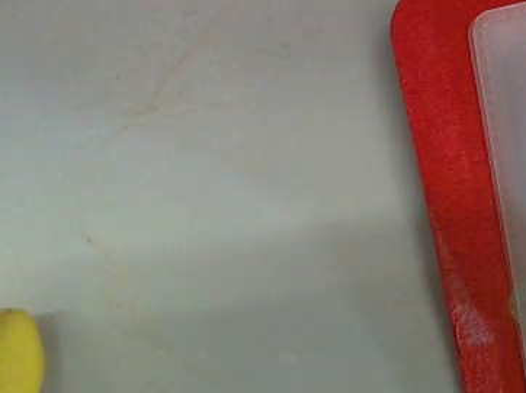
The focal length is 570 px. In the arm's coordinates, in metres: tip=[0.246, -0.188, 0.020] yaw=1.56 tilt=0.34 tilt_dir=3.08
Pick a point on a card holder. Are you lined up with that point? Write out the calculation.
Card holder: pixel (438, 112)
Spot straight below the gripper: (323, 323)
Offset right in the image ≈ 0.019 m
Offset up in the image ≈ 0.037 m
Image right, in the arm's axes = (cos(yaw), sin(yaw)) = (cos(1.56), sin(1.56)) = (0.011, 1.000)
Image up, in the arm's axes = (-sin(yaw), cos(yaw)) = (-1.000, 0.011)
Move = offset right × image right + offset up × image up = 0.019 × (0.011, 1.000) + 0.037 × (-1.000, 0.011) = (-0.037, 0.019) m
New position = tip + move = (0.246, -0.188) + (-0.037, 0.019) = (0.209, -0.169) m
Distance to move = √((-0.037)² + 0.019²) = 0.042 m
Lined up (within 0.02 m)? 0.042 ≥ 0.02, so no
